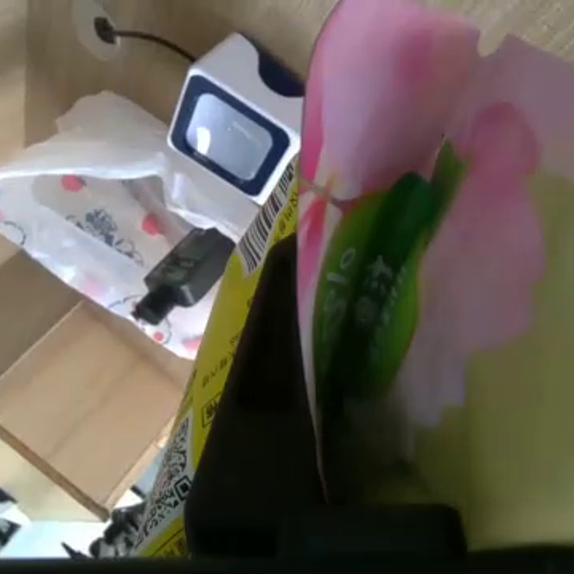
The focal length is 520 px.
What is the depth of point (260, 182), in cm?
42.5
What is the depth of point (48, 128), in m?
0.641
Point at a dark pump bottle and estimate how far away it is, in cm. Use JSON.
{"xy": [180, 279], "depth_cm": 54.8}
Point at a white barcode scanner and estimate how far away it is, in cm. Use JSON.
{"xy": [236, 121], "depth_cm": 39.8}
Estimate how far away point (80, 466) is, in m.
0.869
